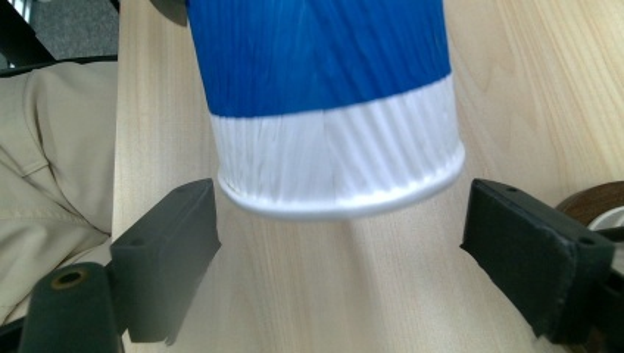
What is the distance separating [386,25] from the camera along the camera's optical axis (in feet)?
0.199

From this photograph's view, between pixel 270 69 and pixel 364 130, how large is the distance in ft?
0.074

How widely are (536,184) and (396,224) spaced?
85 mm

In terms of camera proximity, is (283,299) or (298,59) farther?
(283,299)

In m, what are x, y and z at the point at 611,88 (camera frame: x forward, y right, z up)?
(0.199, 0.188, 0.054)

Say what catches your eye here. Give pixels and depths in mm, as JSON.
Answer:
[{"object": "cup", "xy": [331, 111], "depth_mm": 64}]

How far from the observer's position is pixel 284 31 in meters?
0.061

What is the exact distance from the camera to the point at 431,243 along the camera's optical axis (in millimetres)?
177

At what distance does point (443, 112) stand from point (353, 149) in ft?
0.080

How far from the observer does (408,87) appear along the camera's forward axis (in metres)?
0.066

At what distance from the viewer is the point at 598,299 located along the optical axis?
5.2cm

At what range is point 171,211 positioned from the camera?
0.077m

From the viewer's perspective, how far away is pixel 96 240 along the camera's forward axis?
1.047ft

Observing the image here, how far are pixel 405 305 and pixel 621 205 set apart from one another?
0.125 meters

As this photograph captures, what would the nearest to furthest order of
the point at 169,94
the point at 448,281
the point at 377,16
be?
the point at 377,16 < the point at 448,281 < the point at 169,94

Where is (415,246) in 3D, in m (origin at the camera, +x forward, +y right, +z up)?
(0.177, 0.058, -0.039)

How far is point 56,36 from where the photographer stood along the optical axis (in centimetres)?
105.5

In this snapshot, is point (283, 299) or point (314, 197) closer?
point (314, 197)
